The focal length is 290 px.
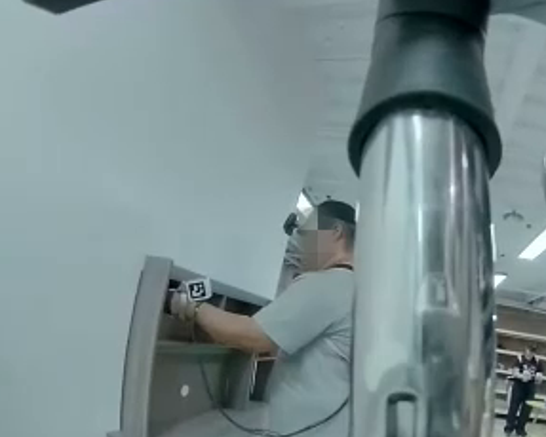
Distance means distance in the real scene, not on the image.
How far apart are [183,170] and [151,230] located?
27.3cm

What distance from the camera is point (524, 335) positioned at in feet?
10.13

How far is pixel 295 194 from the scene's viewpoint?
2149 mm

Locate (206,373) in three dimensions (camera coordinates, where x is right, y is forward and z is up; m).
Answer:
(-0.363, 1.309, -0.698)

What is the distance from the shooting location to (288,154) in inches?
78.63

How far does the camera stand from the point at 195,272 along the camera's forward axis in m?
1.22

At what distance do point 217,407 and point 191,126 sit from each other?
1274 mm

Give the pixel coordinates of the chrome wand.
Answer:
[419, 314]

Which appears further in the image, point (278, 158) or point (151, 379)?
point (278, 158)

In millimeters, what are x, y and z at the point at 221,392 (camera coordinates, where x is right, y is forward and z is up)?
(-328, 1384, -858)

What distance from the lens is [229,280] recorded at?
60.55 inches

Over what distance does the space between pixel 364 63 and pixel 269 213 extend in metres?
1.17

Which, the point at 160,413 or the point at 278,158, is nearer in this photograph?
the point at 160,413

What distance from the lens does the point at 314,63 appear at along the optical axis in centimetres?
208.2

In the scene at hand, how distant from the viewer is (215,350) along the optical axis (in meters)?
1.32

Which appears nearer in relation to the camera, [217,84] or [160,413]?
[160,413]

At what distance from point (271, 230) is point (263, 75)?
34.72 inches

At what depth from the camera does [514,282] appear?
3459mm
